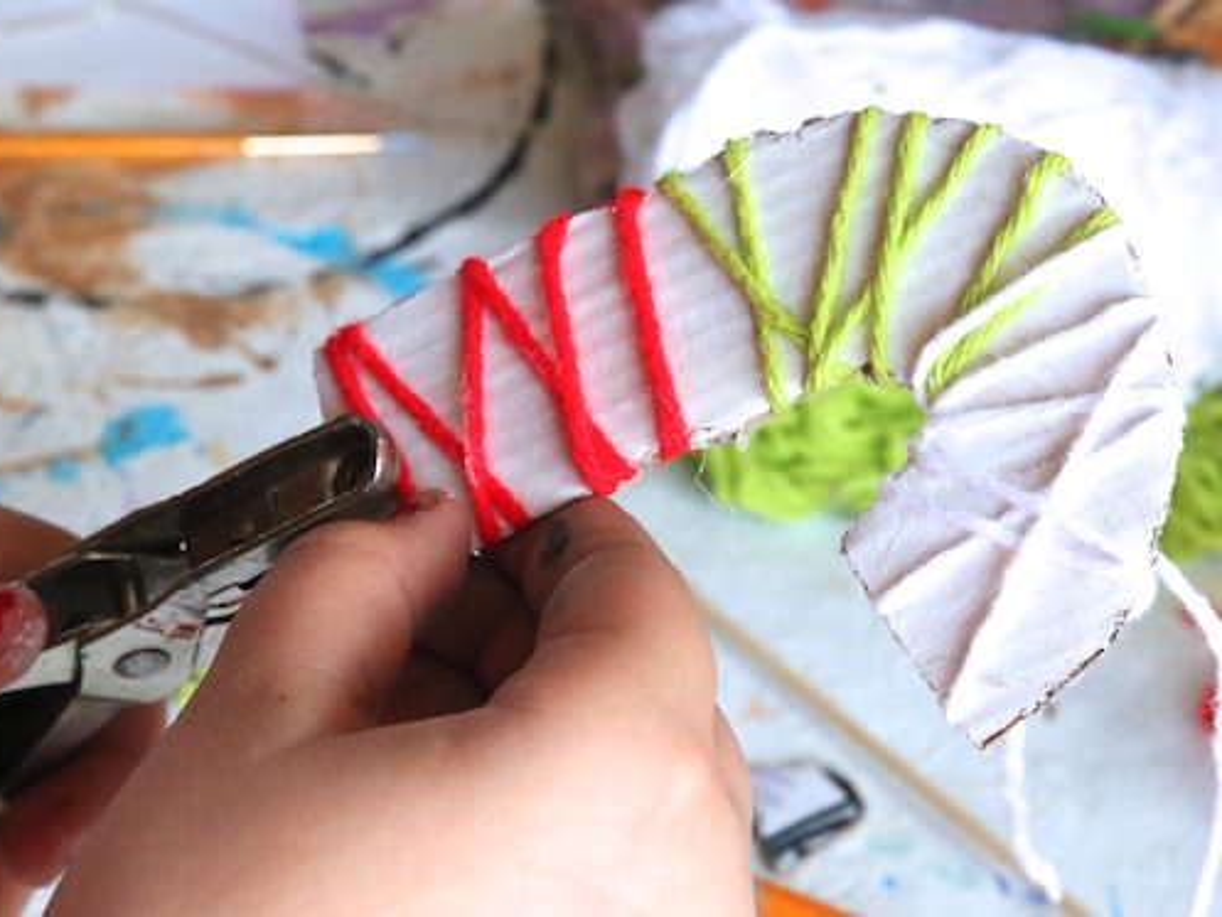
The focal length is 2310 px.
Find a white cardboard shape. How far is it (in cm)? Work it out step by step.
Position in the image: (982, 456)
Endpoints: (421, 293), (1166, 478)
Span in pixels = √((1166 - 421)² + (478 - 293)²) = 768 px
Real span ≈ 10.4 cm
Distance from the camera = focal length · real span / span in pixels = 2310 · 10.4 / 768 = 31.3 cm
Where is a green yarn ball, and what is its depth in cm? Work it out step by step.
Position in the image: (817, 453)
Endpoints: (711, 492), (920, 414)
Span in pixels = √((920 - 711)² + (492 - 414)²) = 223 px
Real span ≈ 4.6 cm
Distance from the camera = focal length · real span / span in pixels = 2310 · 4.6 / 223 = 47.7 cm
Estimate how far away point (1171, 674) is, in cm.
46.7
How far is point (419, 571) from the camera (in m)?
0.316
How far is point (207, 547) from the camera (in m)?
0.333
